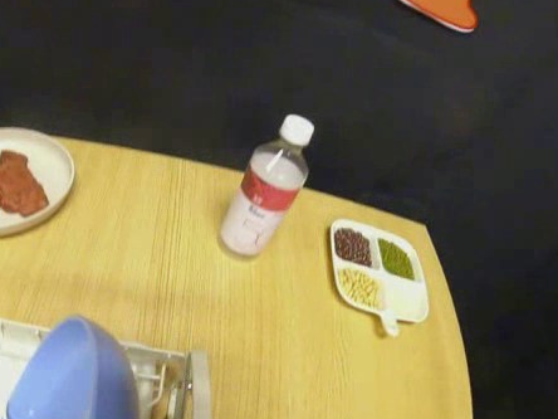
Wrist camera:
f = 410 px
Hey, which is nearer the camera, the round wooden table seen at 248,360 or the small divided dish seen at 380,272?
The round wooden table
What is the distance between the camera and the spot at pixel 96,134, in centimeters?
About 55.5cm
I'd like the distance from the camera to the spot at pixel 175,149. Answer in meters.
About 0.584m
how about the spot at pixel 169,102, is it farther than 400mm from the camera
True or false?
True
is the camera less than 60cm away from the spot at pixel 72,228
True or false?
True
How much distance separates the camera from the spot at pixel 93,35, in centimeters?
About 46.3cm
